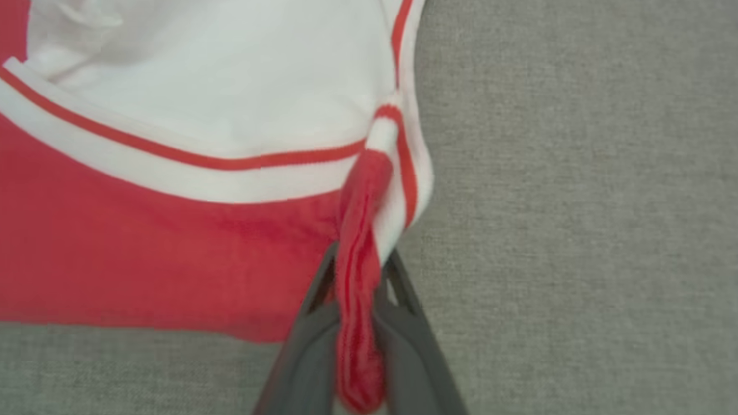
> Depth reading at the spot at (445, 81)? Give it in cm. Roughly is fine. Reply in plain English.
The depth is 16cm.
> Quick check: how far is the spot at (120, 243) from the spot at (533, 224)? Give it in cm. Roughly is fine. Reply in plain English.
The distance is about 14cm.
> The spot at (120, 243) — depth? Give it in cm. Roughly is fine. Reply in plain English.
It's roughly 13cm from the lens.
